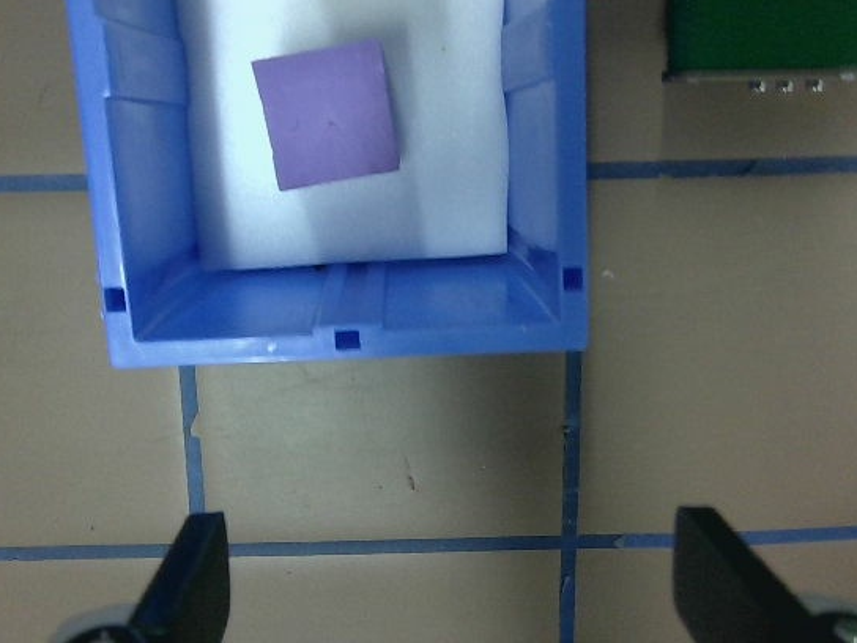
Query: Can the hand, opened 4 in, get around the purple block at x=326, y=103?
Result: Yes.
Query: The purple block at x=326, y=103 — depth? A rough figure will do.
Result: Around 13 in.
